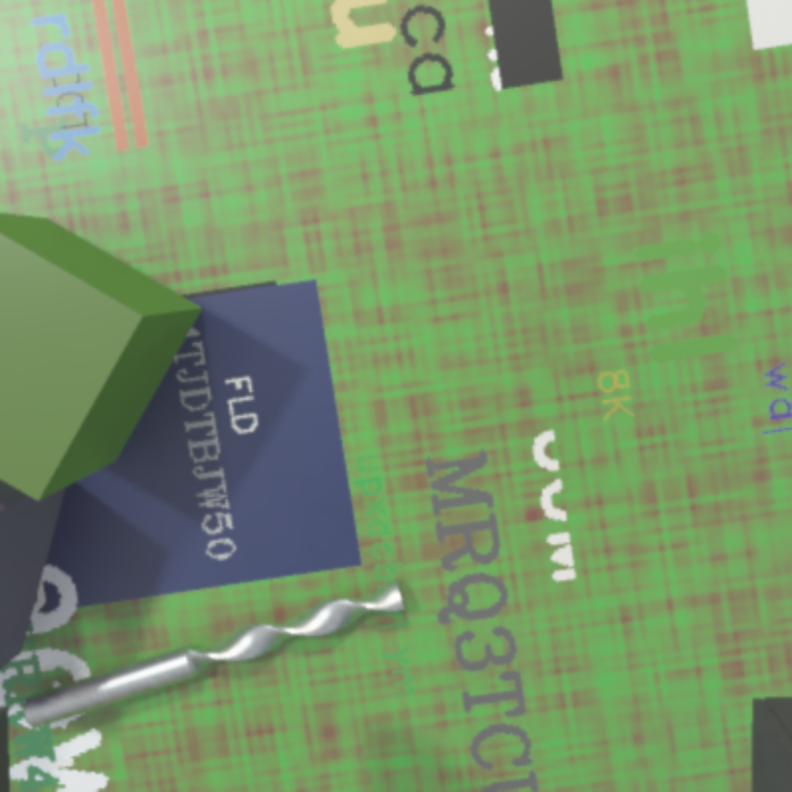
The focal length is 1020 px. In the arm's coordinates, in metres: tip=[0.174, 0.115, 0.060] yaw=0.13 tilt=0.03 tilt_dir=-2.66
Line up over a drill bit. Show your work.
Drill bit: at (197, 660)
Spot straight below the gripper: (417, 600)
Offset right in the image ~ -0.045 m
Offset up in the image ~ -0.011 m
Image right, in the arm's axes = (cos(yaw), sin(yaw)) = (cos(0.13), sin(0.13)) = (0.992, 0.130)
Image up, in the arm's axes = (-sin(yaw), cos(yaw)) = (-0.130, 0.992)
Move = offset right * image right + offset up * image up = -0.045 * (0.992, 0.130) + (-0.011) * (-0.130, 0.992) = (-0.043, -0.017) m
Target = tip + move = (0.174, 0.115) + (-0.043, -0.017) = (0.131, 0.098) m
Length of the move = sqrt((-0.043)**2 + (-0.017)**2) = 0.046 m
Lined up before moving (within 0.02 m)? 0.046 >= 0.02, so no
